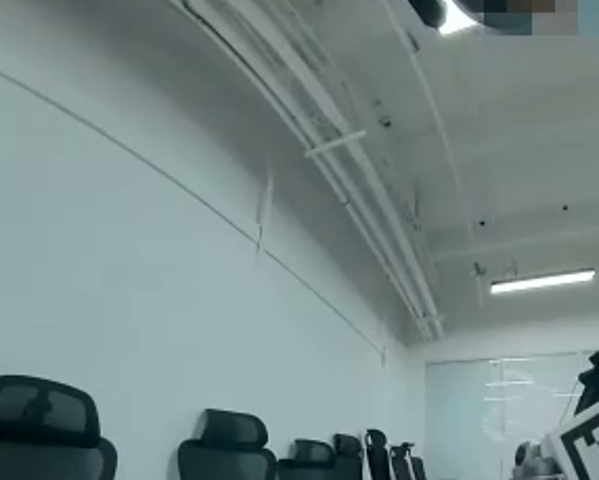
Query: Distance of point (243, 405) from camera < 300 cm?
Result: Yes
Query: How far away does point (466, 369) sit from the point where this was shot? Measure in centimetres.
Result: Close to 413.3 cm.
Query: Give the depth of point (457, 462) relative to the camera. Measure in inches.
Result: The depth is 136.7 in.
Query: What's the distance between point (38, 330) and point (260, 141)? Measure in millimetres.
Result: The distance is about 1971 mm.
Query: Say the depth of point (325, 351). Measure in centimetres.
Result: About 227.8 cm.
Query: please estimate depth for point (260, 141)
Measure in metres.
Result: It's about 2.370 m away.
